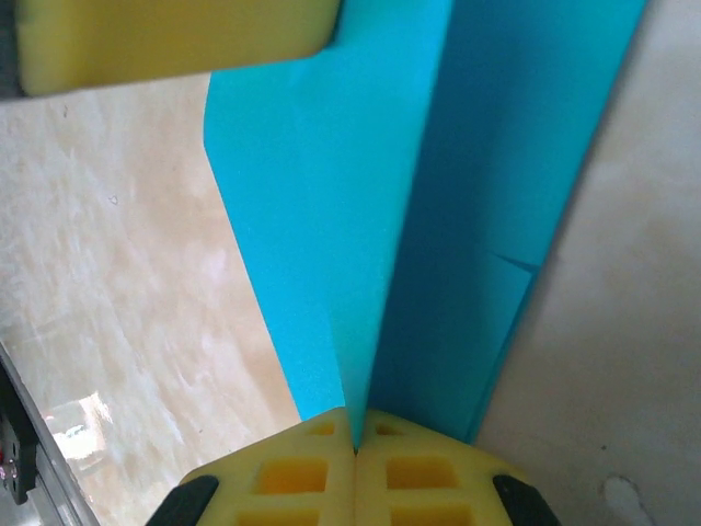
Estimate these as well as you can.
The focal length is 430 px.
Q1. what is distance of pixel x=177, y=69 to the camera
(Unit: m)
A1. Around 0.045 m.

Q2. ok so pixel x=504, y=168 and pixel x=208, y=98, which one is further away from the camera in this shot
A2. pixel x=208, y=98

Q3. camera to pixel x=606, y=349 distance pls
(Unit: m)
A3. Roughly 0.064 m from the viewpoint.

